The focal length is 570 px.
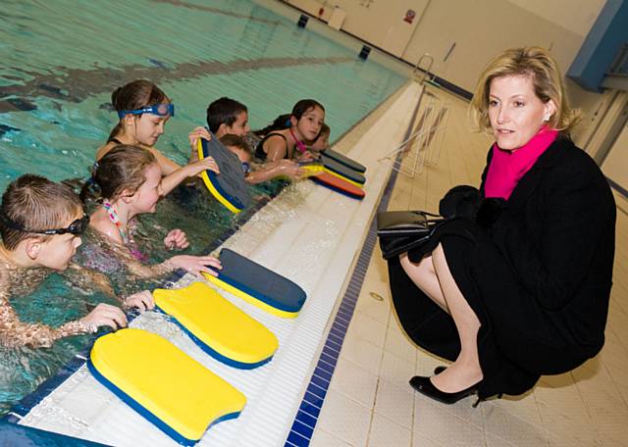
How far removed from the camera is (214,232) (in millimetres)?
3156

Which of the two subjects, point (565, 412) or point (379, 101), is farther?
point (379, 101)

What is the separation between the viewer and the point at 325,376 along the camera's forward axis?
2.34 meters

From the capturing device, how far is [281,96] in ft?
28.0

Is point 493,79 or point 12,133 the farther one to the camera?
point 12,133

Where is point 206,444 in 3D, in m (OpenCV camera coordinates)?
(-0.32, 0.66, 1.69)

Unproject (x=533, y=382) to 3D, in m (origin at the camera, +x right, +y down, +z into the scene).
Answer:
(0.95, 0.69, 2.45)

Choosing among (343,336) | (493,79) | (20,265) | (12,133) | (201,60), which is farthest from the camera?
(201,60)

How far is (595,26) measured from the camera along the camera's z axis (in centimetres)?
1967

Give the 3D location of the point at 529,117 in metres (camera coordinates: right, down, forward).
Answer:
(0.83, -0.41, 2.20)

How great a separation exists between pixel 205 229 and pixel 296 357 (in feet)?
3.66

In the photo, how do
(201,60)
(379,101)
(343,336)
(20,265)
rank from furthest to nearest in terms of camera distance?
(379,101) → (201,60) → (343,336) → (20,265)

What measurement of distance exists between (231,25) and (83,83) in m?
7.96

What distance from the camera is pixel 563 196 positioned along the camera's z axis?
2053 mm

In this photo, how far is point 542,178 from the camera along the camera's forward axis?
2.19 m

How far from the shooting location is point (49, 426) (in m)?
1.49

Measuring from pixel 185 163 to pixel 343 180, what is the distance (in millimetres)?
1332

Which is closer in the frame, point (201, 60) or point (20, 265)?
point (20, 265)

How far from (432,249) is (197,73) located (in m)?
5.39

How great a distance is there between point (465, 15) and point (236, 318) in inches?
885

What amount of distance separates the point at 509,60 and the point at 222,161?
173 centimetres

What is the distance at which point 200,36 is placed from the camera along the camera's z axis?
30.5 feet

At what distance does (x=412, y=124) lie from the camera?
1044 centimetres
